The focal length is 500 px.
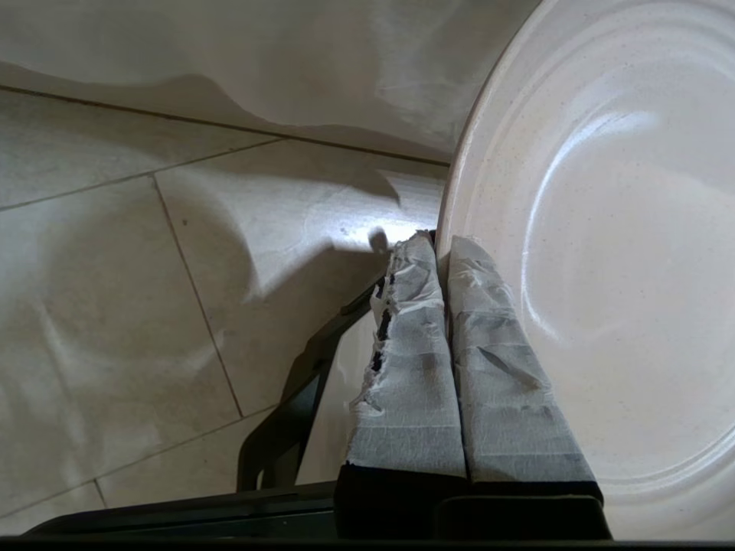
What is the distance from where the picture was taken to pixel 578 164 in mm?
151

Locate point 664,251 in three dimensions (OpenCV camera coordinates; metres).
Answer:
(0.102, -0.008, 0.164)

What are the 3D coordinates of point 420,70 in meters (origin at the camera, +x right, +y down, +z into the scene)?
(0.033, -0.128, 0.308)

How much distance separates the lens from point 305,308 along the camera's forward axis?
0.674 metres

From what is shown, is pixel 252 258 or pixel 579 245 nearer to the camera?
pixel 579 245

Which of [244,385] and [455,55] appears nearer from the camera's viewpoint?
[455,55]

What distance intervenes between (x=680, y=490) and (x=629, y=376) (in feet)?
0.156

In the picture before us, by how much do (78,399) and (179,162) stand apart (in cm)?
30.5

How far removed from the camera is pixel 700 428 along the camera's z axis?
17.5 centimetres

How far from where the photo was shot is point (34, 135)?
1.877 feet

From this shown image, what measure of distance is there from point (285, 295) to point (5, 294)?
1.007ft

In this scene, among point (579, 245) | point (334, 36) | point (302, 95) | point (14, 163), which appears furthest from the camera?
point (14, 163)

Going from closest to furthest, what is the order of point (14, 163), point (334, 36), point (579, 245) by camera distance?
point (579, 245), point (334, 36), point (14, 163)

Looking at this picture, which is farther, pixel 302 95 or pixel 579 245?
pixel 302 95

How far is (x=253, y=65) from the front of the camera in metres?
0.311

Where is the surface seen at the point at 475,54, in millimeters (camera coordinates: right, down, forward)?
(66, -135, 301)

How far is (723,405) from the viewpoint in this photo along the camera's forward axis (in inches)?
6.93

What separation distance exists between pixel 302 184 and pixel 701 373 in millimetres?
553

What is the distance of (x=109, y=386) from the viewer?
0.611 meters

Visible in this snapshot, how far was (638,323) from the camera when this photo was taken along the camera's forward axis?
16.7cm

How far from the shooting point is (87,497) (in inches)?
23.97

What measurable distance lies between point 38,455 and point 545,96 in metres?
0.676

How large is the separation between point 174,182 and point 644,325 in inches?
22.53
